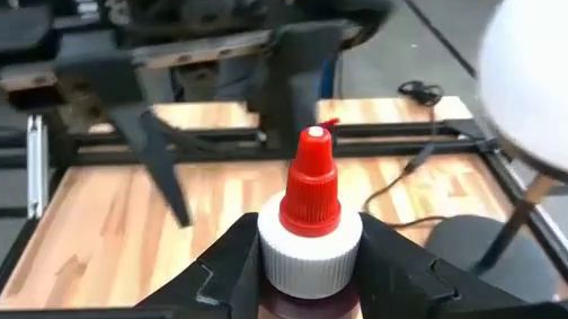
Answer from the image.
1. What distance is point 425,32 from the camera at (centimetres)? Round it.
318 cm
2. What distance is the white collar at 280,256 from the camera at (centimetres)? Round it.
9 cm
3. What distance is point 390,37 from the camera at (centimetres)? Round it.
308 cm
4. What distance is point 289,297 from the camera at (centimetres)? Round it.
9 cm
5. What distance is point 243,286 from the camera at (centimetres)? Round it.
7 cm
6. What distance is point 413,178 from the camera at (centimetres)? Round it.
62 cm
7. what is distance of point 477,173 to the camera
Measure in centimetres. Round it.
63 cm
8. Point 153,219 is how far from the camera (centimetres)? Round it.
55 cm
